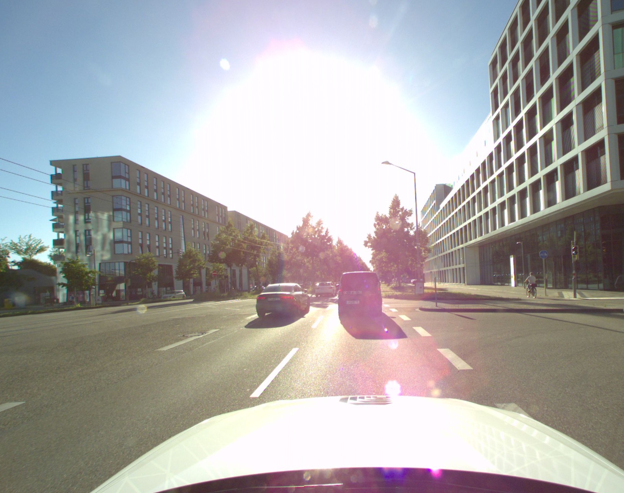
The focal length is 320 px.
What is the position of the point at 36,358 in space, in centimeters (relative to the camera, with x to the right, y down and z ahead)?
(-584, 244, 769)

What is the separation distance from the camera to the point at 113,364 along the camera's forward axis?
6596 mm

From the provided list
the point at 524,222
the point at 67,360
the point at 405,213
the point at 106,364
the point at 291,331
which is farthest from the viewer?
the point at 405,213

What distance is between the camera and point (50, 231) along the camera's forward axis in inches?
2533

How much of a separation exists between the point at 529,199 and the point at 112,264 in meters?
64.6

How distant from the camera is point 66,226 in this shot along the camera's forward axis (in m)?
64.1

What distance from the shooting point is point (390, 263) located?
4065 centimetres

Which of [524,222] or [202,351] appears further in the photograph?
[524,222]

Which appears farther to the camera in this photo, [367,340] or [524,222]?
[524,222]

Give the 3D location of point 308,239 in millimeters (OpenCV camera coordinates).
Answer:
(-68, -845, 41633)

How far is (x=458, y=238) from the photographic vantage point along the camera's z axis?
56182 mm

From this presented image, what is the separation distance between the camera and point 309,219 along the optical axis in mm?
41948

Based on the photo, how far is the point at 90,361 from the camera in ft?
23.1

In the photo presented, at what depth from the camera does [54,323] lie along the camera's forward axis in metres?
15.2

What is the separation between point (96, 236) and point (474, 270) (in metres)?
66.0

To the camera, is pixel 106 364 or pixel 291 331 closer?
pixel 106 364

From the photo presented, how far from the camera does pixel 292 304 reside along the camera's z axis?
12.6m

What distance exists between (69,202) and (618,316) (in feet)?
251

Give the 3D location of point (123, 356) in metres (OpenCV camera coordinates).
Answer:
(-3.98, 2.38, 7.40)

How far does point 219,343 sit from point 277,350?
187cm

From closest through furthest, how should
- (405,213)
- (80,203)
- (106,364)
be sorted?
(106,364) < (405,213) < (80,203)

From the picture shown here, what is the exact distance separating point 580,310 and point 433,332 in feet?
22.7

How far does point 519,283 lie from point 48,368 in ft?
136
